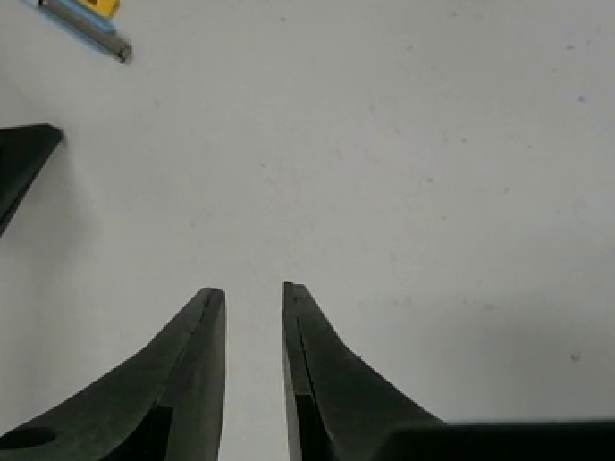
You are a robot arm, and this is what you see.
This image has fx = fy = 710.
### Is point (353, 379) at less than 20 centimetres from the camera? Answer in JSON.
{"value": true}

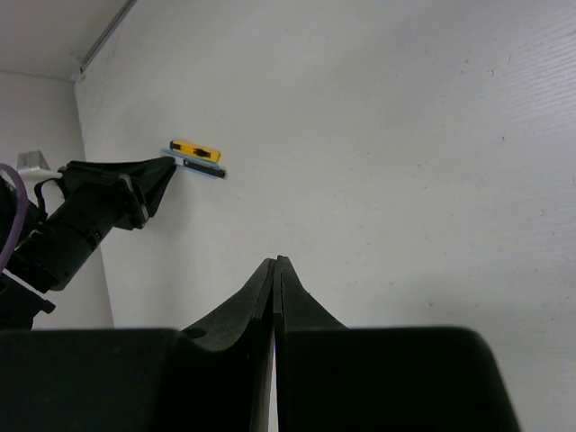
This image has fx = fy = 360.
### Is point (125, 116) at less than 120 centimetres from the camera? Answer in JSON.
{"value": true}

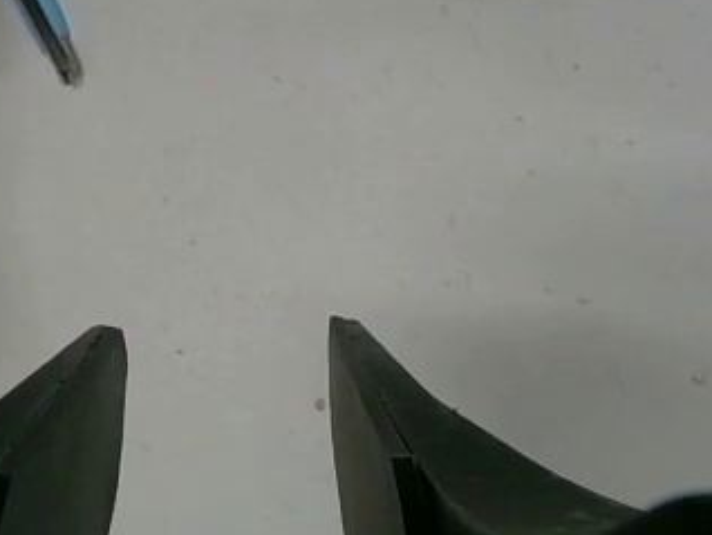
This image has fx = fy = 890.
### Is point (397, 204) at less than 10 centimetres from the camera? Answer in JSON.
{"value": false}

